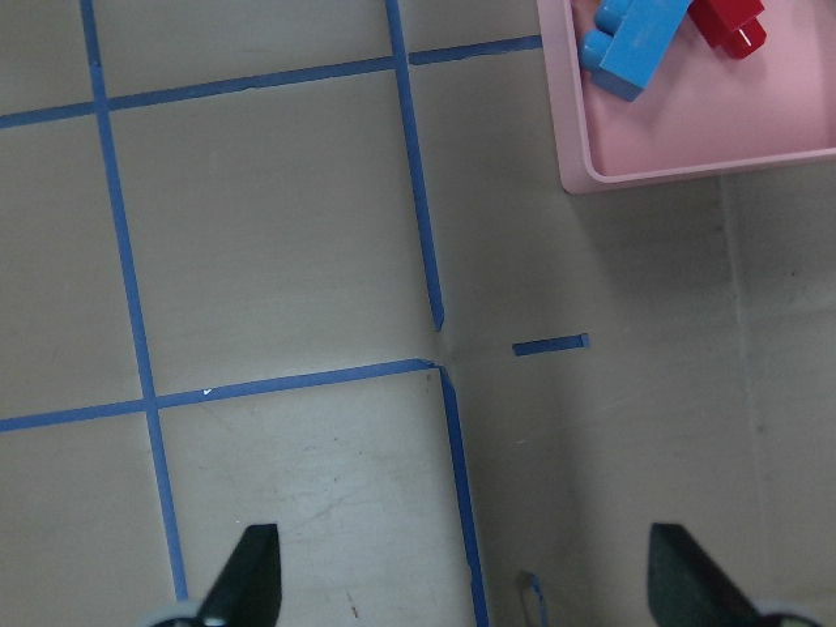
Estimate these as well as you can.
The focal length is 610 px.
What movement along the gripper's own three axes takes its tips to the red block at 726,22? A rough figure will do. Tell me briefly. 8 inches right, 9 inches up and 12 inches forward from the fingertips.
